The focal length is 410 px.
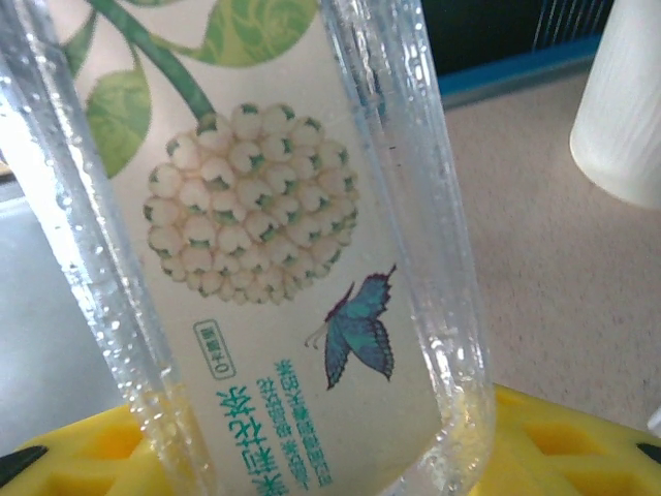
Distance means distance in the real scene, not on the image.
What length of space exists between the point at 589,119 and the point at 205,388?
578 mm

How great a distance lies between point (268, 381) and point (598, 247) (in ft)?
1.71

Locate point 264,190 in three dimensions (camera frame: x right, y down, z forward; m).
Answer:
(-0.011, -0.010, 0.064)

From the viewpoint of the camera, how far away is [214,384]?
6.5cm

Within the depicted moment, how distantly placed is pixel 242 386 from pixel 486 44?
783mm

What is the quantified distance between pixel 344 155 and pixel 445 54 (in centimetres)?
72.4

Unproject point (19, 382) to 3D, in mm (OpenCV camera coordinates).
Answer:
(-376, 157, 480)

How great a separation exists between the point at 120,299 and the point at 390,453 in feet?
0.17

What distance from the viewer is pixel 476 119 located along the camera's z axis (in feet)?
2.06

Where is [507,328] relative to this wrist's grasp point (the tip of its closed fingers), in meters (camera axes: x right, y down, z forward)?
(0.188, 0.047, 0.340)

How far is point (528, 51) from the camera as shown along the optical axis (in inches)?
28.32

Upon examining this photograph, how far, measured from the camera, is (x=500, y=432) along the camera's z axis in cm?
6.7

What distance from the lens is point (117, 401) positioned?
0.45m

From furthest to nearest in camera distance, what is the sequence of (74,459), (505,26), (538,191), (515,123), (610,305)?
1. (505,26)
2. (515,123)
3. (538,191)
4. (610,305)
5. (74,459)

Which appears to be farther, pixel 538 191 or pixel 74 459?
pixel 538 191

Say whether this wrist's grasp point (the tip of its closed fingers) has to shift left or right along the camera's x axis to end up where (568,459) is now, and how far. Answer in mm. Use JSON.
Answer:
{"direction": "right", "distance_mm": 33}

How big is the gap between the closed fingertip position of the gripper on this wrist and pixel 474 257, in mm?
431

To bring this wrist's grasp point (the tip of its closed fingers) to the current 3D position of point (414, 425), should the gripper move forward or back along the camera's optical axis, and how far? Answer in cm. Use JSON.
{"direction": "back", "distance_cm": 2.0}

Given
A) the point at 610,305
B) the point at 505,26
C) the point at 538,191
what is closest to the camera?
the point at 610,305

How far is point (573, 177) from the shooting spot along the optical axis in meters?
0.54

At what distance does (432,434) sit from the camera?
0.07 m

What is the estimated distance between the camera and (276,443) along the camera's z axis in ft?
0.22

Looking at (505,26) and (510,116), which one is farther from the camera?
(505,26)

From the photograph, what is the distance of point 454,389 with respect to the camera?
0.254 ft

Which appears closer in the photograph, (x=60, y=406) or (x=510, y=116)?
(x=60, y=406)

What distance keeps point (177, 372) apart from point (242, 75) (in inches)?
1.88

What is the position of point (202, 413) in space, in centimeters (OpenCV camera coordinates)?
(-2.1, 2.6, 6.5)
